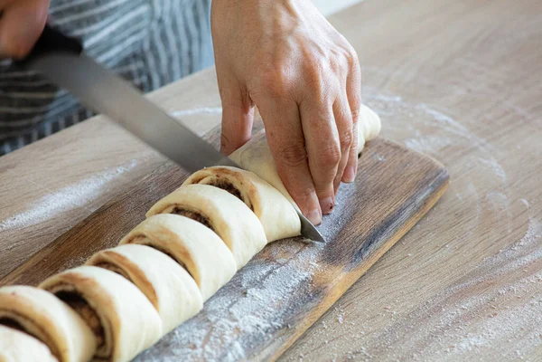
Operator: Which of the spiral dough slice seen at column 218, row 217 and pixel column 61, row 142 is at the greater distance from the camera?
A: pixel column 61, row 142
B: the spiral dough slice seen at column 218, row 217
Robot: A: pixel column 61, row 142
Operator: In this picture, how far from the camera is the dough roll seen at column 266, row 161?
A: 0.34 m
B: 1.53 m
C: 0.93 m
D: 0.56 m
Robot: D: 0.56 m
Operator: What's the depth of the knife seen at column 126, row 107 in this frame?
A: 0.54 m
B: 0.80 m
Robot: A: 0.54 m
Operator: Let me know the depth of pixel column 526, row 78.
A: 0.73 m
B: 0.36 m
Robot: A: 0.73 m
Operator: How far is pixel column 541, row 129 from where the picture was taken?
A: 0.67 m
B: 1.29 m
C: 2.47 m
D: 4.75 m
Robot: A: 0.67 m
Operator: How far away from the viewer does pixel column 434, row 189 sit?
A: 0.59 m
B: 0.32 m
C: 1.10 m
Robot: A: 0.59 m
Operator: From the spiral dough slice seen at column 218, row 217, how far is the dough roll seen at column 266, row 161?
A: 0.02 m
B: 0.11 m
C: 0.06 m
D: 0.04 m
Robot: C: 0.06 m
